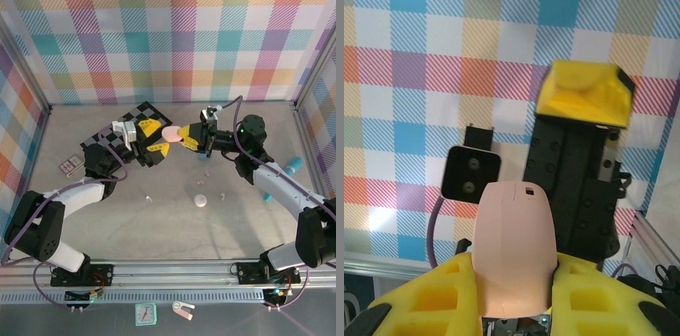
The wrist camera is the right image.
Operator: Quick one: depth of point <399, 46>?
Robot: roughly 67.2 centimetres
Operator: Quick one: depth of the case located at <516, 245>?
Robot: roughly 8.1 centimetres
Operator: Quick one: depth of point <423, 38>?
Robot: roughly 66.3 centimetres
